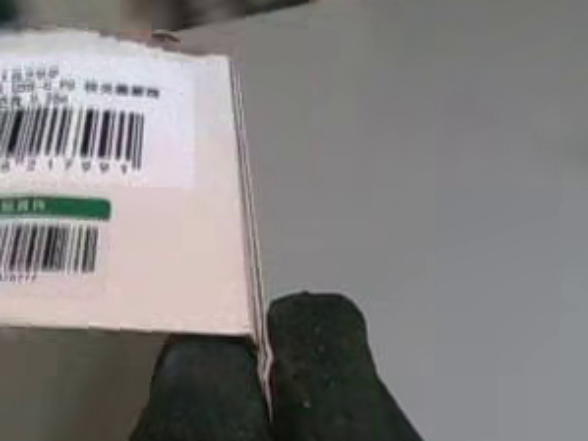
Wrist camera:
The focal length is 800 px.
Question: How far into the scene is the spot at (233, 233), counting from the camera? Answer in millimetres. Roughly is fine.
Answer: about 110 millimetres

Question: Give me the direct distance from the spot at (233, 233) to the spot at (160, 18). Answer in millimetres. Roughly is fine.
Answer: about 968 millimetres

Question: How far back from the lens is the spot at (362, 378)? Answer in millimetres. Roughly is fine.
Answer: about 81 millimetres

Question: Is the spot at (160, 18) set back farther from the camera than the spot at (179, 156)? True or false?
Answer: true

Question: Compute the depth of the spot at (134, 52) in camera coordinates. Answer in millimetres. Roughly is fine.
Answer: about 134 millimetres

